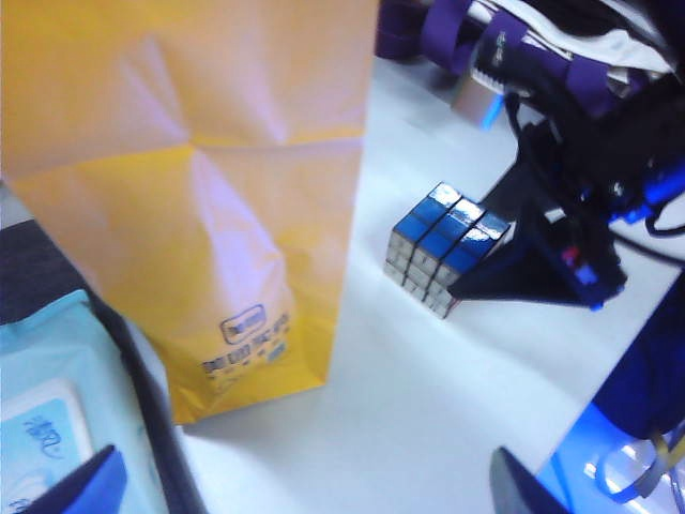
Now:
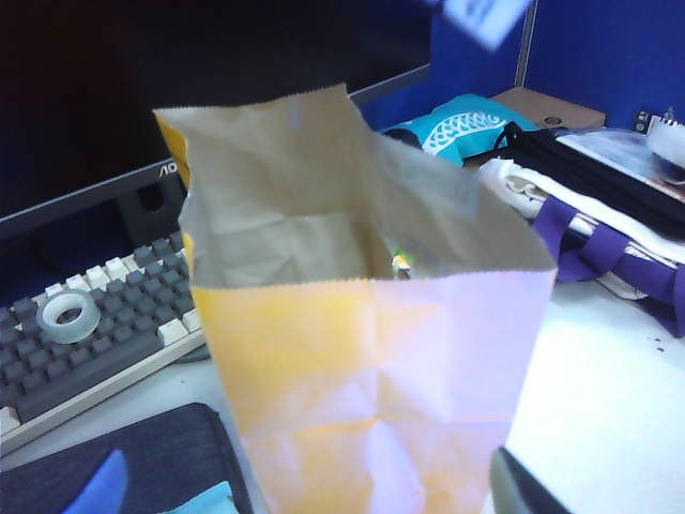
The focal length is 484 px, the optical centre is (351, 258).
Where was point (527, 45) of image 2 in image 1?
out of view
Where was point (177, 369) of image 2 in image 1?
hidden
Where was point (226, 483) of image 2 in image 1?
[81, 291]
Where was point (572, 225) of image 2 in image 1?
[470, 11]
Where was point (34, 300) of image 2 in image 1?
out of view
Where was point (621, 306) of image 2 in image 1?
hidden
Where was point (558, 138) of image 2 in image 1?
out of view
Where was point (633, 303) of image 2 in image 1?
[524, 102]
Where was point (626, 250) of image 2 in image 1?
[524, 39]
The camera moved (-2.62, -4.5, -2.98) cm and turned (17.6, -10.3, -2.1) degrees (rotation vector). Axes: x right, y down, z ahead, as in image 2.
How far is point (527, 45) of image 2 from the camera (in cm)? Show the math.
Same point in image 1: out of view, so can't triangulate
Depth ≈ 82.1 cm
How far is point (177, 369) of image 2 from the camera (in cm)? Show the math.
Same point in image 1: hidden, so can't triangulate
Depth ≈ 45.1 cm
